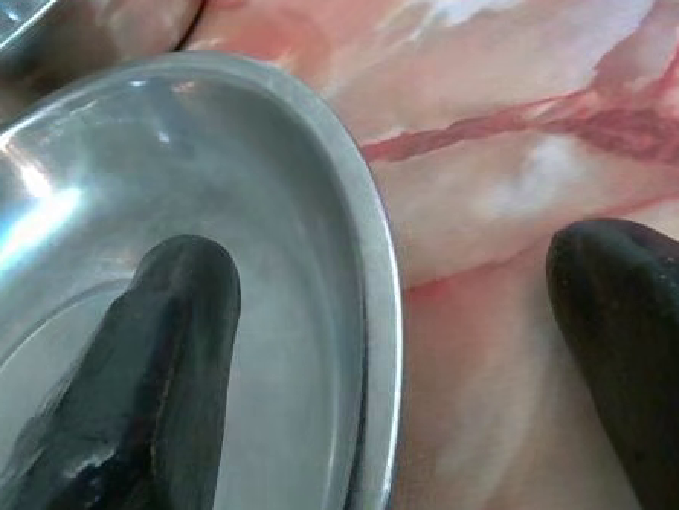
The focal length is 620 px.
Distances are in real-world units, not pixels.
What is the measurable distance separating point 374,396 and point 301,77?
119 mm

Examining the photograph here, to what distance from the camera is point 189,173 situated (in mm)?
167

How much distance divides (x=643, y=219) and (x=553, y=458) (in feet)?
0.15

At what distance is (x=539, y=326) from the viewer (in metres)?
0.10

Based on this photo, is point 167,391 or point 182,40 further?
point 182,40

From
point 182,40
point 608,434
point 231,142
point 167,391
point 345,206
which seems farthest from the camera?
point 182,40

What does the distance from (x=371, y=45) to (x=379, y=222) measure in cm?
8.5

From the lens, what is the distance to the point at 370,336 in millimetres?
86

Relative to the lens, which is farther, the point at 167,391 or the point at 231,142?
the point at 231,142

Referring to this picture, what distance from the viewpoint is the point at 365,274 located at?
95 mm

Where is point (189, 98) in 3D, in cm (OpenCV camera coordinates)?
(-3.8, -4.0, 16.0)

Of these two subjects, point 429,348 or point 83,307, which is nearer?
point 429,348

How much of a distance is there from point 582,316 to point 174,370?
0.06m

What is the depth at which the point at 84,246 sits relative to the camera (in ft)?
0.58

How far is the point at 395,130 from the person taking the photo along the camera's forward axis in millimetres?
144

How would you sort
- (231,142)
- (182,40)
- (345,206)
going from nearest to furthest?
(345,206) < (231,142) < (182,40)

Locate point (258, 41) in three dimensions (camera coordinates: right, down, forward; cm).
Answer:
(-2.6, -6.9, 20.5)

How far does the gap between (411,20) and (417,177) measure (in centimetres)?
5.9

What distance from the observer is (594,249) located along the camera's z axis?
92 millimetres

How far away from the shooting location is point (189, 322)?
72mm

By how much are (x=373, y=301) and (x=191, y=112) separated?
0.09 meters

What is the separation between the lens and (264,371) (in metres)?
0.12

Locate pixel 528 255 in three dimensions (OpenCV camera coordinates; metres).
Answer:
(0.034, 0.000, 0.112)
